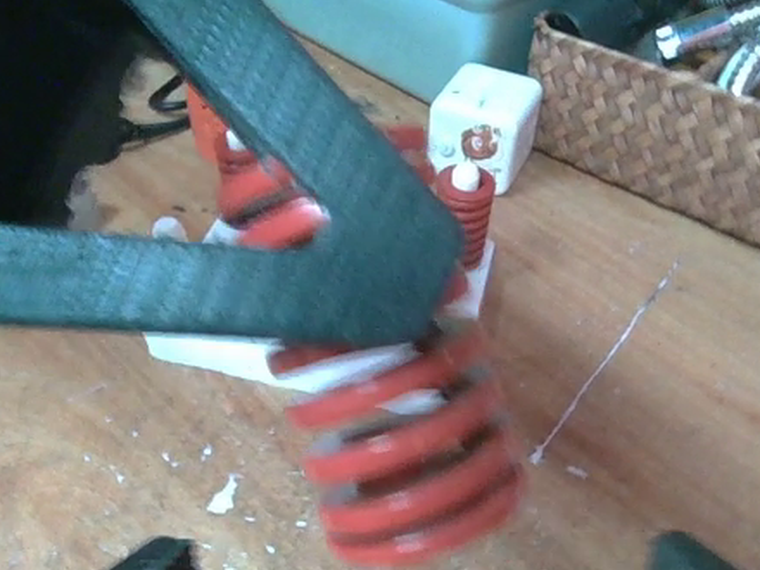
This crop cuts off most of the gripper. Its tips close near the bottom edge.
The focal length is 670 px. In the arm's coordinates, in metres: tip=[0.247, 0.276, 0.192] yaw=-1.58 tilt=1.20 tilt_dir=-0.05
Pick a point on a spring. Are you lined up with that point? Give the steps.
Spring: pixel (417, 481)
Going straight down, the gripper lands at: (423, 566)
Offset right in the image ≈ -0.003 m
Offset up in the image ≈ 0.001 m
Image right, in the arm's axes = (cos(yaw), sin(yaw)) = (cos(-1.58), sin(-1.58)) = (-0.009, -1.000)
Image up, in the arm's axes = (-sin(yaw), cos(yaw)) = (1.000, -0.009)
Move = offset right × image right + offset up × image up = -0.003 × (-0.009, -1.000) + 0.001 × (1.000, -0.009) = (0.001, 0.003) m
New position = tip + move = (0.247, 0.276) + (0.001, 0.003) = (0.248, 0.279) m
Length of the move = √(0.001² + 0.003²) = 0.003 m
Lined up (within 0.02 m)? 0.003 < 0.02, so yes
